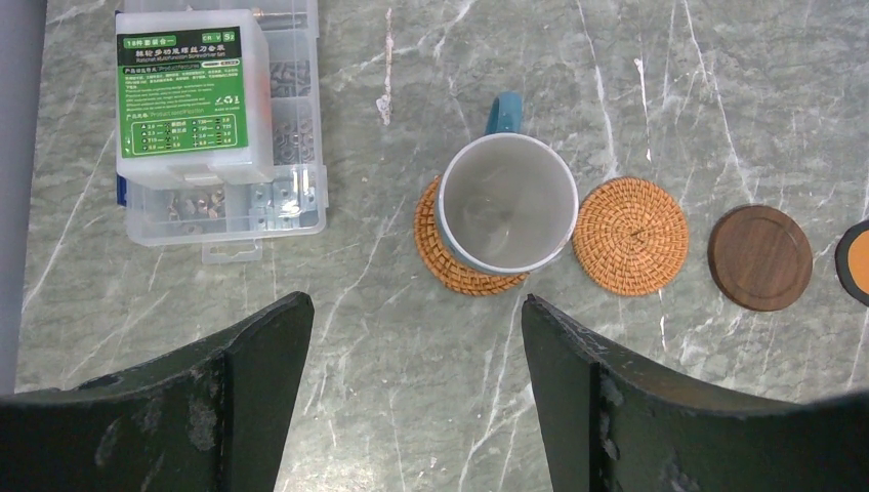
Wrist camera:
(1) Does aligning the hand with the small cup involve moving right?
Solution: yes
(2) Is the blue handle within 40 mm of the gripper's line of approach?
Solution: no
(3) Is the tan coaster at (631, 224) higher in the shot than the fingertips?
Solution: yes
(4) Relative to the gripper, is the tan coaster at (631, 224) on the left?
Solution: no
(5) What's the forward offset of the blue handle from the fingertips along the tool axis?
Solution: 162 mm
